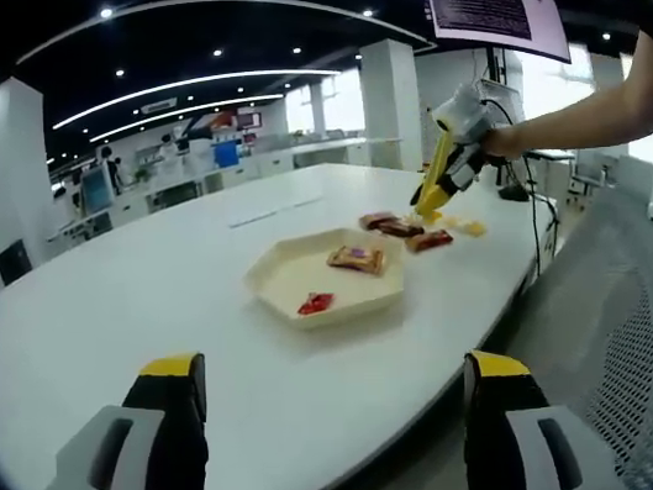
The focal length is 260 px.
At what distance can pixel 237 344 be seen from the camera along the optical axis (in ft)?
0.854

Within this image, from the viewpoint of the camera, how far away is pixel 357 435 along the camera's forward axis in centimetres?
15.7

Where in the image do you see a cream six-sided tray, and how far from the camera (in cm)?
[286,267], 39.3 cm

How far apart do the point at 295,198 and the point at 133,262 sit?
509 millimetres

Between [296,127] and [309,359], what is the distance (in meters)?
5.982

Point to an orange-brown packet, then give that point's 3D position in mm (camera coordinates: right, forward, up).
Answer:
(357, 259), at (43, 361, -21)

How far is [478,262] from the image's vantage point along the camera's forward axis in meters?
0.343

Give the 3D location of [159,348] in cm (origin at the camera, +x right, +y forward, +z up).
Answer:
(-20.4, 25.2, -12.6)

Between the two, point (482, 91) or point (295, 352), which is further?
point (482, 91)

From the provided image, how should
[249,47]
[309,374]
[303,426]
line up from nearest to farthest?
[303,426], [309,374], [249,47]

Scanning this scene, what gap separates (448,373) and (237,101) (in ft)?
21.664

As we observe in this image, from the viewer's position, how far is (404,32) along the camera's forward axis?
3.029 metres

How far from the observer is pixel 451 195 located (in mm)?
336

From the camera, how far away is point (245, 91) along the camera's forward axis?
523.0cm

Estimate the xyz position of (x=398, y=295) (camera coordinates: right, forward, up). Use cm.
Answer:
(7.7, 27.1, -5.5)

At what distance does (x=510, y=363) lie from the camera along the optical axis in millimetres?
81

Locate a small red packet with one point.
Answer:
[314,305]

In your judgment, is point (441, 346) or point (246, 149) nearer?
point (441, 346)

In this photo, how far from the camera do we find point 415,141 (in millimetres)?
4080

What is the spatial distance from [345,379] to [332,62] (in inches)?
226.38

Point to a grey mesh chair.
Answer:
(633, 351)
